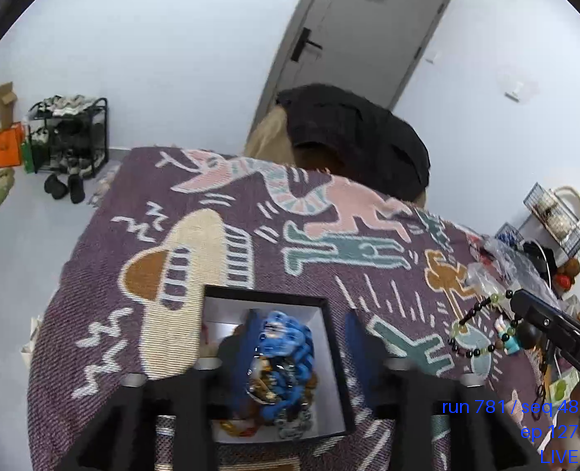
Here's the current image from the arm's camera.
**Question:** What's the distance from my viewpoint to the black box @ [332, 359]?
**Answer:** 17.9 centimeters

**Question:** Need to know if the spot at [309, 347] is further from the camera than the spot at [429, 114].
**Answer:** nope

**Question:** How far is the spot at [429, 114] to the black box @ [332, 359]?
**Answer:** 154.0 centimeters

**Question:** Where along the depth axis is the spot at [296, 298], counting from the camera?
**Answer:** 20.3 centimeters

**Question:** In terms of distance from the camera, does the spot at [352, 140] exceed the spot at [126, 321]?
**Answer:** yep

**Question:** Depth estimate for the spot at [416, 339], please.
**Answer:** 27.9 centimeters

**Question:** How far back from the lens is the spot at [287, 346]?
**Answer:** 18.8 centimeters

